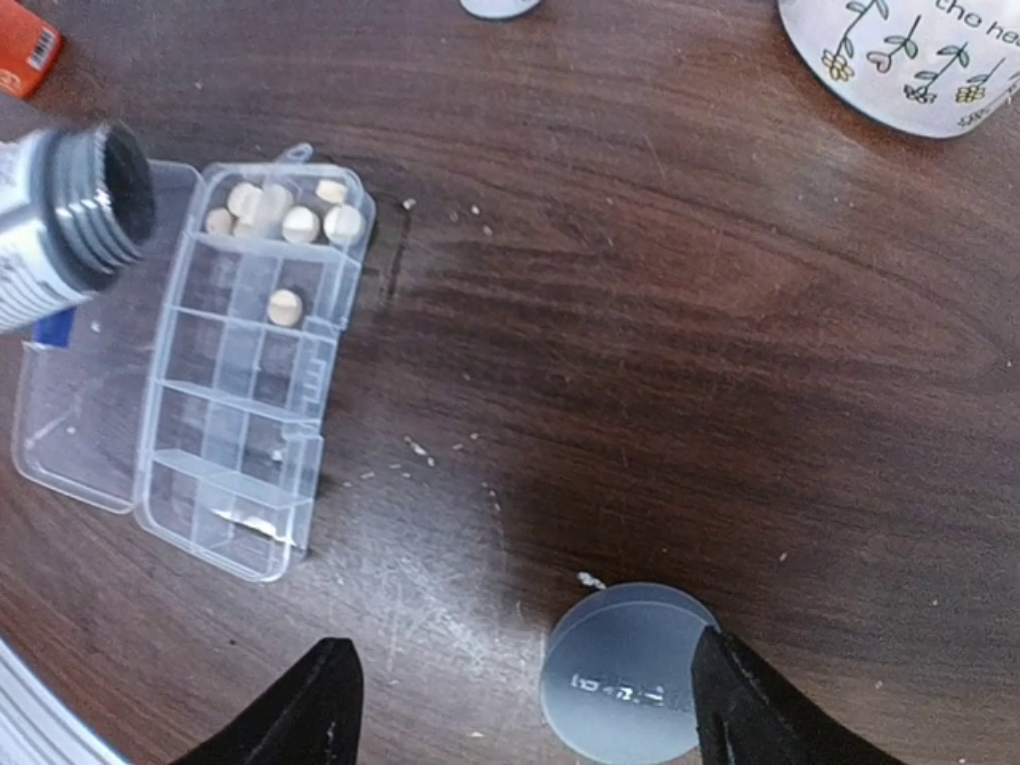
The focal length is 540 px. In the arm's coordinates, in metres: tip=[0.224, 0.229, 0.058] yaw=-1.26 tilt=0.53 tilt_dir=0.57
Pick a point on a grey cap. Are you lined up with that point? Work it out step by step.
Grey cap: pixel (617, 700)
Spot straight below the gripper: (554, 590)
Offset right in the picture ≈ 0.018 m
Offset up in the picture ≈ -0.026 m
Picture right, in the arm's axes = (cos(yaw), sin(yaw)) = (cos(-1.26), sin(-1.26)) = (0.306, -0.952)
Picture up, in the arm's axes = (-sin(yaw), cos(yaw)) = (0.952, 0.306)
Move = offset right · picture right + offset up · picture up = 0.018 · (0.306, -0.952) + (-0.026) · (0.952, 0.306) = (-0.019, -0.025) m
New position = tip + move = (0.224, 0.229) + (-0.019, -0.025) = (0.205, 0.204) m
Length of the move = √((-0.019)² + (-0.025)²) = 0.031 m
Lined up (within 0.02 m)? 0.031 ≥ 0.02, so no
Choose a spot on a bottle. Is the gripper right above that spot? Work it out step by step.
Bottle: pixel (75, 190)
Spot straight below the gripper: (554, 590)
Offset right in the picture ≈ -0.110 m
Offset up in the picture ≈ 0.105 m
Picture right, in the arm's axes = (cos(yaw), sin(yaw)) = (cos(-1.26), sin(-1.26)) = (0.306, -0.952)
Picture up, in the arm's axes = (-sin(yaw), cos(yaw)) = (0.952, 0.306)
Move = offset right · picture right + offset up · picture up = -0.110 · (0.306, -0.952) + 0.105 · (0.952, 0.306) = (0.066, 0.137) m
New position = tip + move = (0.224, 0.229) + (0.066, 0.137) = (0.290, 0.366) m
Length of the move = √(0.066² + 0.137²) = 0.152 m
Lined up (within 0.02 m)? 0.152 ≥ 0.02, so no
